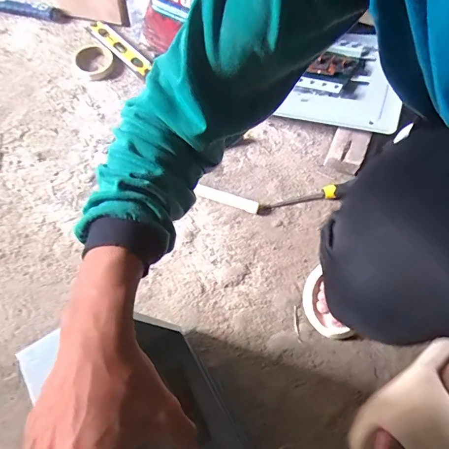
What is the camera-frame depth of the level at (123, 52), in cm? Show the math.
Edge pixels: (92, 23), (148, 72)
Real size parallel to the image plane: about 17.0 cm
Apparent size = sqrt((148 - 92)^2 + (72 - 23)^2) = 74 px
Focal length: about 350 px
Distance from the camera = focal length * real size / apparent size = 350 * 17.0 / 74 = 80.4 cm
